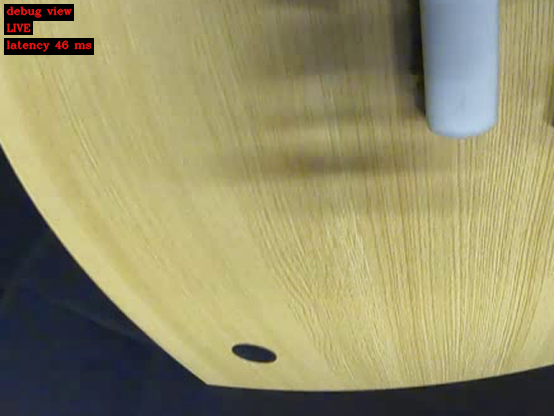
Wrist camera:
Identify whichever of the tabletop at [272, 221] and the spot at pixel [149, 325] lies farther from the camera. The spot at pixel [149, 325]
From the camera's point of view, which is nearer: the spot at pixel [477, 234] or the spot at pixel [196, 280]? The spot at pixel [477, 234]
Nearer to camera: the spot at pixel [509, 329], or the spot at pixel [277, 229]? The spot at pixel [277, 229]
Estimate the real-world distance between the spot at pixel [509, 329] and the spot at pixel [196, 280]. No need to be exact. 331 mm
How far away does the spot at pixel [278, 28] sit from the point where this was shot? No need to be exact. 202 mm
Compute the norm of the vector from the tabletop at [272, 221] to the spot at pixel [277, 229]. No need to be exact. 9 mm
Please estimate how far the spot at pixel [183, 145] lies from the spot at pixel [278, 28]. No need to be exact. 114 mm
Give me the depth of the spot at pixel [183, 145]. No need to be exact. 274 mm
